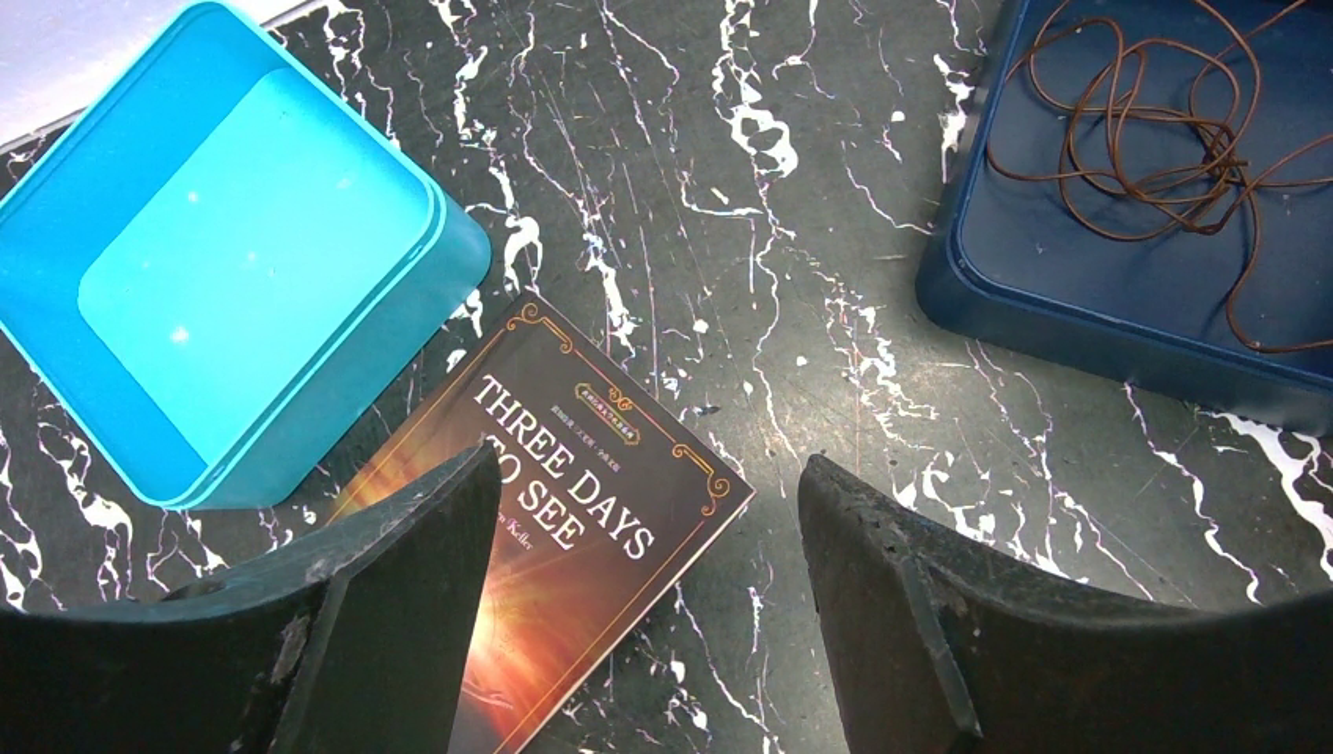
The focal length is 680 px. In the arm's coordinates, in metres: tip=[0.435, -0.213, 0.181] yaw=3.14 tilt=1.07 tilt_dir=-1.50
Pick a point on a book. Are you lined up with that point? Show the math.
Book: pixel (623, 495)
Going straight down, the gripper lands at: (696, 487)
Gap right in the picture ≈ -0.032 m
Gap up in the picture ≈ -0.003 m
Picture right, in the arm's axes = (cos(yaw), sin(yaw)) = (cos(3.14), sin(3.14)) = (-1.000, 0.002)
Picture up, in the arm's axes = (-sin(yaw), cos(yaw)) = (-0.002, -1.000)
Move = gap right × picture right + gap up × picture up = -0.032 × (-1.000, 0.002) + (-0.003) × (-0.002, -1.000) = (0.032, 0.003) m
Target = tip + move = (0.435, -0.213) + (0.032, 0.003) = (0.467, -0.210) m
Length of the move = √(0.032² + 0.003²) = 0.032 m
Lined up (within 0.02 m)? 0.032 ≥ 0.02, so no
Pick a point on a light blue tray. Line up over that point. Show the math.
Light blue tray: pixel (242, 258)
Going straight down, the gripper lands at: (696, 487)
Gap right in the picture ≈ -0.242 m
Gap up in the picture ≈ 0.124 m
Picture right, in the arm's axes = (cos(yaw), sin(yaw)) = (cos(3.14), sin(3.14)) = (-1.000, 0.002)
Picture up, in the arm's axes = (-sin(yaw), cos(yaw)) = (-0.002, -1.000)
Move = gap right × picture right + gap up × picture up = -0.242 × (-1.000, 0.002) + 0.124 × (-0.002, -1.000) = (0.242, -0.124) m
Target = tip + move = (0.435, -0.213) + (0.242, -0.124) = (0.677, -0.337) m
Length of the move = √(0.242² + (-0.124)²) = 0.272 m
Already lined up (within 0.02 m)? 0.272 ≥ 0.02, so no
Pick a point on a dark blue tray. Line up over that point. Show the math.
Dark blue tray: pixel (1168, 344)
Going straight down, the gripper lands at: (696, 487)
Gap right in the picture ≈ 0.171 m
Gap up in the picture ≈ 0.047 m
Picture right, in the arm's axes = (cos(yaw), sin(yaw)) = (cos(3.14), sin(3.14)) = (-1.000, 0.002)
Picture up, in the arm's axes = (-sin(yaw), cos(yaw)) = (-0.002, -1.000)
Move = gap right × picture right + gap up × picture up = 0.171 × (-1.000, 0.002) + 0.047 × (-0.002, -1.000) = (-0.171, -0.047) m
Target = tip + move = (0.435, -0.213) + (-0.171, -0.047) = (0.264, -0.260) m
Length of the move = √((-0.171)² + (-0.047)²) = 0.177 m
Already lined up (within 0.02 m)? 0.177 ≥ 0.02, so no
